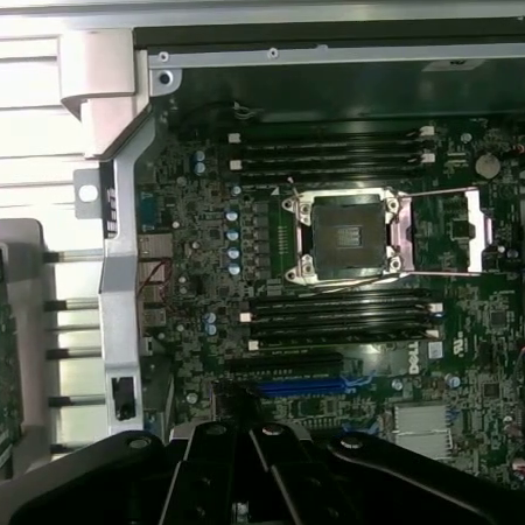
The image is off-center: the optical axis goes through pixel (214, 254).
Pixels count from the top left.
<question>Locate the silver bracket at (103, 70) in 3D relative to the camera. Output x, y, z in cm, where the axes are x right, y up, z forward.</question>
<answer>(-5.0, 8.2, 20.5)</answer>
